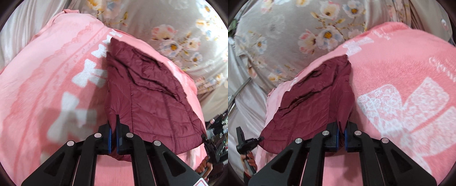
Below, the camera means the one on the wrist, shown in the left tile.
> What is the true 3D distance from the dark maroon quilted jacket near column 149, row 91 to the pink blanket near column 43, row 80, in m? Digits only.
0.302
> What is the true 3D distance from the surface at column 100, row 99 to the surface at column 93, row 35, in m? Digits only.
0.368
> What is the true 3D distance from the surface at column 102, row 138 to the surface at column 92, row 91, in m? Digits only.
0.159
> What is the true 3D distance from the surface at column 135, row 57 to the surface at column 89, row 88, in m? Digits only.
0.216
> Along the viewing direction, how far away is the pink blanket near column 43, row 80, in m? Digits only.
0.171
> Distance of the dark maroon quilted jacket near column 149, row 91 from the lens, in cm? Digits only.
25.0
